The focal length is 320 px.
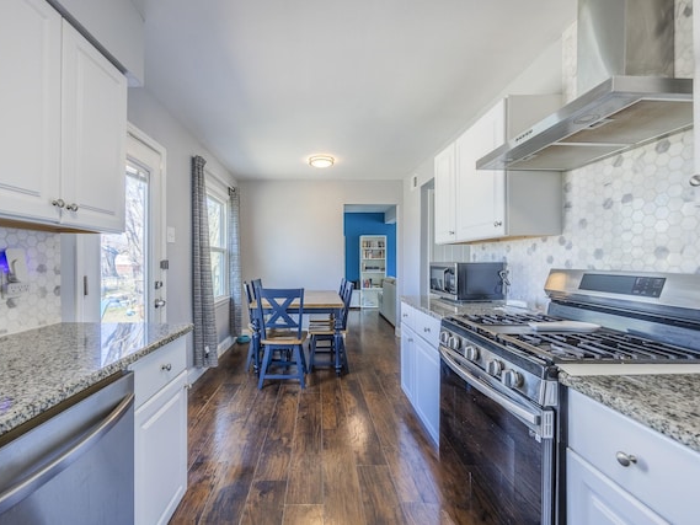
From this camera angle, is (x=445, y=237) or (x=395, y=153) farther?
(x=395, y=153)

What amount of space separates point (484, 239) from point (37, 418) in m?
2.15

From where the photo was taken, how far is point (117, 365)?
94 cm

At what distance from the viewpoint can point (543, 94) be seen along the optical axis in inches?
78.2

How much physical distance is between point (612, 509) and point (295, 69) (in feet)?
8.11

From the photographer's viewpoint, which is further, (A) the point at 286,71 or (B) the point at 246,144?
(B) the point at 246,144

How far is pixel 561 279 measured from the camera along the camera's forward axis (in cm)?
169

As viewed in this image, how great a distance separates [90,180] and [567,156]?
83.3 inches

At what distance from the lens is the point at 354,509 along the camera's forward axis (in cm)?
154

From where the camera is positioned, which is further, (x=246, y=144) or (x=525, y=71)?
(x=246, y=144)

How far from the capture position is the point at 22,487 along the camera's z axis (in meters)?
0.60

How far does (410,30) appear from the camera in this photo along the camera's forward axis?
1.78 metres

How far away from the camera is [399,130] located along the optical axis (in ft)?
10.5

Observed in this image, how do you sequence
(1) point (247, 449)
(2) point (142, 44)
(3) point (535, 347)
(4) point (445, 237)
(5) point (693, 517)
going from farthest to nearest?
1. (4) point (445, 237)
2. (1) point (247, 449)
3. (2) point (142, 44)
4. (3) point (535, 347)
5. (5) point (693, 517)

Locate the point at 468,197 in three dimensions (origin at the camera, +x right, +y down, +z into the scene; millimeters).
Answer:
(783, -437, 2185)

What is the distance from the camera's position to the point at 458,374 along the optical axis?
1.48 m

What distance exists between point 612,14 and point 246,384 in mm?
3370

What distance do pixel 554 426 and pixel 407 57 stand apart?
6.74ft

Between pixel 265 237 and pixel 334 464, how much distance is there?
3732 millimetres

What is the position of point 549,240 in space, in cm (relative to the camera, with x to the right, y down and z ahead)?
(116, -13, 193)

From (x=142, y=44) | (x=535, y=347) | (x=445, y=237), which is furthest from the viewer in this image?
(x=445, y=237)

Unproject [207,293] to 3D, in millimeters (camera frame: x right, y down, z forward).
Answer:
(-1474, 314, 3236)

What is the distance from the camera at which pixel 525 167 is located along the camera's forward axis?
1.78 metres
